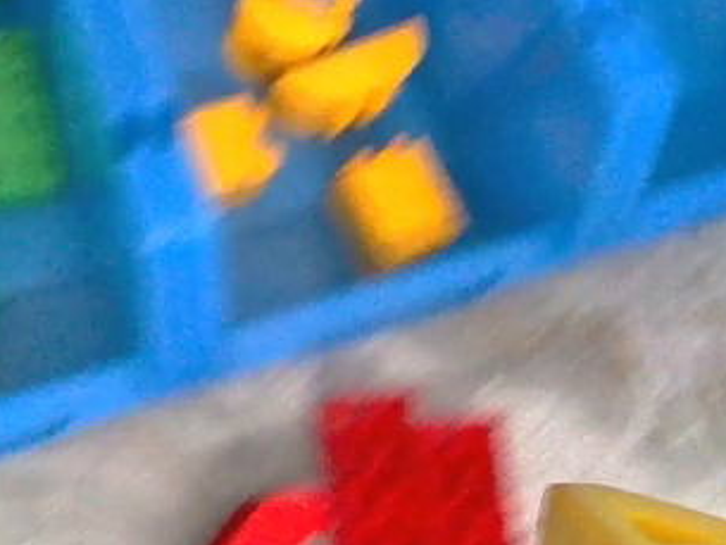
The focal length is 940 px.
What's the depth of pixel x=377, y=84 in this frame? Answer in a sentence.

The depth is 35.7 cm.

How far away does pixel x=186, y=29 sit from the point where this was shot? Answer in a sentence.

It's 37.3 cm away.

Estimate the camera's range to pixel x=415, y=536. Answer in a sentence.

The camera is 33.8 cm from pixel x=415, y=536.

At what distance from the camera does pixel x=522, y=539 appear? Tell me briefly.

Roughly 37.4 cm from the viewpoint.

